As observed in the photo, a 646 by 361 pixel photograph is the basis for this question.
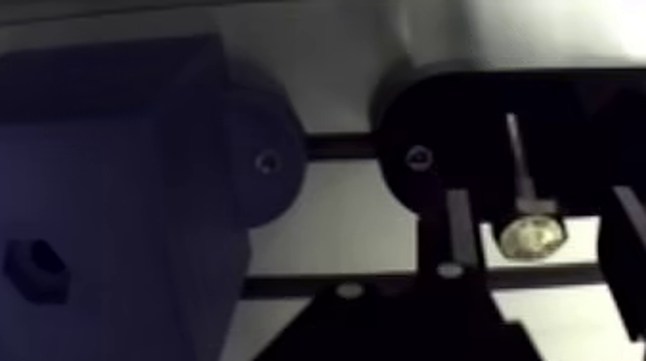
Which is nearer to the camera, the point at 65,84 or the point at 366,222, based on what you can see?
the point at 65,84

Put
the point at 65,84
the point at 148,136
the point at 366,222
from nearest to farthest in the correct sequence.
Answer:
the point at 148,136, the point at 65,84, the point at 366,222

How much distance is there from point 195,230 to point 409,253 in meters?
0.082

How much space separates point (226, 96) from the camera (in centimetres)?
20.9

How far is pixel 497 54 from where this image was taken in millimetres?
204

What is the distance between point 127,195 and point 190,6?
75 millimetres

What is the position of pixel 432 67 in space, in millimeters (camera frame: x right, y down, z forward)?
(31, -32, 208)

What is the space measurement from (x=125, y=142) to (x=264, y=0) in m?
0.074

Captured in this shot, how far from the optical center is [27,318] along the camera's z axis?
0.173 metres

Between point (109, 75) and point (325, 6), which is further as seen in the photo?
point (325, 6)

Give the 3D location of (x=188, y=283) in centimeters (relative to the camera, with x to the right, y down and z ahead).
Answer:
(-3.2, 2.4, 17.0)

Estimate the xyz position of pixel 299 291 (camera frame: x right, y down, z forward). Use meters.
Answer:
(-0.008, 0.038, 0.250)

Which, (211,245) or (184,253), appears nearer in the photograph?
(184,253)

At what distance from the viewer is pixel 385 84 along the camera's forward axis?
21.1 centimetres

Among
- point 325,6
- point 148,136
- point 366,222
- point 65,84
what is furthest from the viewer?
point 366,222

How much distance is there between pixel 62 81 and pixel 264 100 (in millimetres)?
60

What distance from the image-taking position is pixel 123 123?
5.87 inches

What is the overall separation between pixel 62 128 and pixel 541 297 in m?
0.165

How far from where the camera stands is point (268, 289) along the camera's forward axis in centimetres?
25.1

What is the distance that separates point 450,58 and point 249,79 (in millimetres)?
59

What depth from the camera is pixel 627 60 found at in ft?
0.658

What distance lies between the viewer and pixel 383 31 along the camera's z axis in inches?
8.07

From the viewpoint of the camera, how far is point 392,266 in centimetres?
23.8
